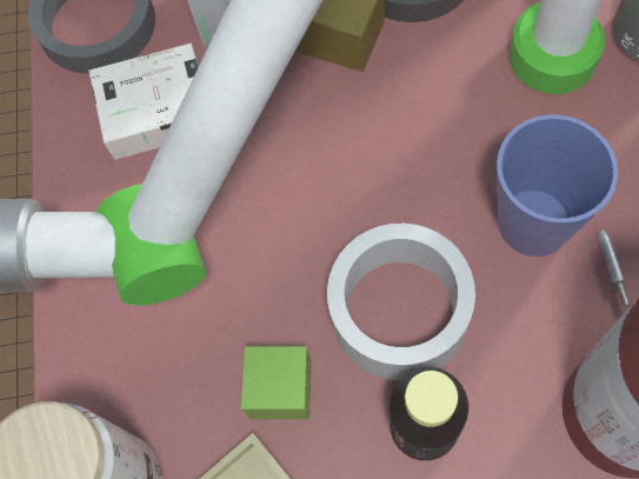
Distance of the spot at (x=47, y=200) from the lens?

That's 665 millimetres.

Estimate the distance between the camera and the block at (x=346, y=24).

645 millimetres.

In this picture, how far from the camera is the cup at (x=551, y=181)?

I'd say 618 millimetres.

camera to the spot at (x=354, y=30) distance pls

Its depth is about 642 millimetres.

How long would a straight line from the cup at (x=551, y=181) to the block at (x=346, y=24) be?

That's roughly 195 millimetres.

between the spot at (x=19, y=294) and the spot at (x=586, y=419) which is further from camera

The spot at (x=19, y=294), I'd say.

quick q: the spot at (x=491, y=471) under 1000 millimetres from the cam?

yes

